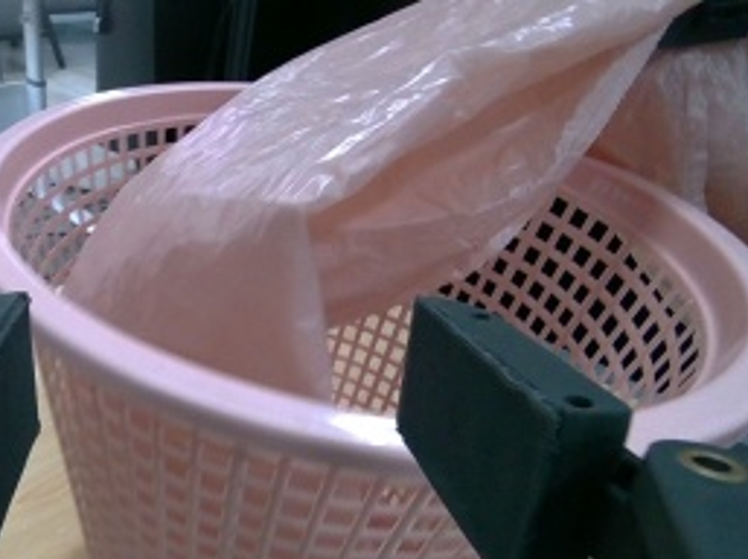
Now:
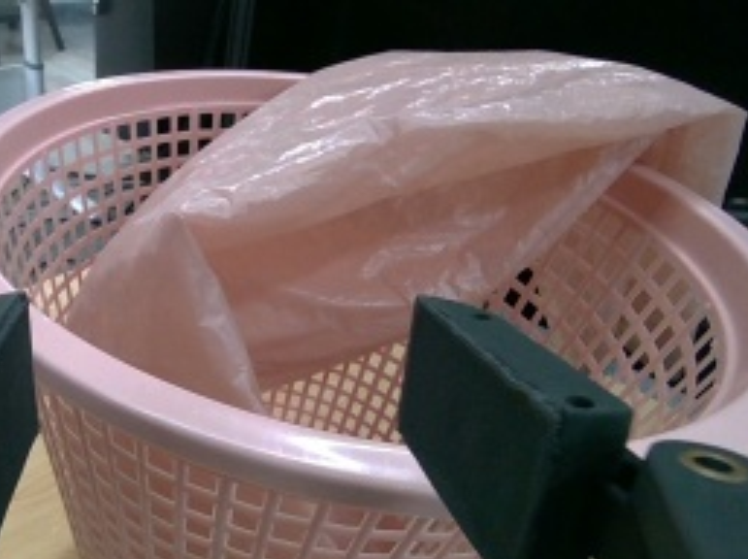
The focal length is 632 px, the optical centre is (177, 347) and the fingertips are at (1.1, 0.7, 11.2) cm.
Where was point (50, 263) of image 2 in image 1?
[52, 277]
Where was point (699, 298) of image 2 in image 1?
[683, 294]
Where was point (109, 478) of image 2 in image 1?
[124, 463]
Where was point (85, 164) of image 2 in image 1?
[81, 178]
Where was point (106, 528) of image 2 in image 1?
[119, 515]
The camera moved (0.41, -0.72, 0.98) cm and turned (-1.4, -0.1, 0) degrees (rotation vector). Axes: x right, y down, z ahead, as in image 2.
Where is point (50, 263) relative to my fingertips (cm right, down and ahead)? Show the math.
In image 1: (52, 277)
Lens distortion: small
With the camera's turn undone = (52, 277) rotated by (1.4, 0.1, 0) degrees = (53, 261)
Shift in x = 53 − 50 = 3 px, too small to triangulate
Depth by eye ≈ 27.9 cm
Right of the camera = (x − centre x) × depth ÷ focal length = (50 − 177) × 27.9 ÷ 632 = -5.6 cm
Down from the camera = (y − centre y) × depth ÷ focal length = (263 − 347) × 27.9 ÷ 632 = -3.7 cm
From the fingertips = (right, down, depth) − fingertips = (-5.6, -3.7, 27.9) − (1.1, 0.7, 11.2) = (-6.7, -4.4, 16.7) cm
Between the fingers? no
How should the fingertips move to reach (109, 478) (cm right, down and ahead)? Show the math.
In image 1: (124, 463)
Lens distortion: small
With the camera's turn undone = (124, 463) rotated by (1.4, 0.1, 0) degrees = (125, 447)
Shift in y = 447 − 478 = -31 px
Pixels from centre = 447 − 347 = 100 px
Depth = (focal length × move down − pixels from centre × move ahead) ÷ shift = (632 × (-0.72) − 100 × 0.98) ÷ (-31) = (-455.04 − 98) ÷ (-31) = -553.04 ÷ (-31) = 17.8 cm
Right of the camera = (x − centre x) × depth ÷ focal length = (109 − 177) × 17.8 ÷ 632 = -1.9 cm
Down from the camera = (y − centre y) × depth ÷ focal length = (478 − 347) × 17.8 ÷ 632 = 3.7 cm
From the fingertips = (right, down, depth) − fingertips = (-1.9, 3.7, 17.8) − (1.1, 0.7, 11.2) = (-3.0, 3.0, 6.6) cm
Between the fingers? no
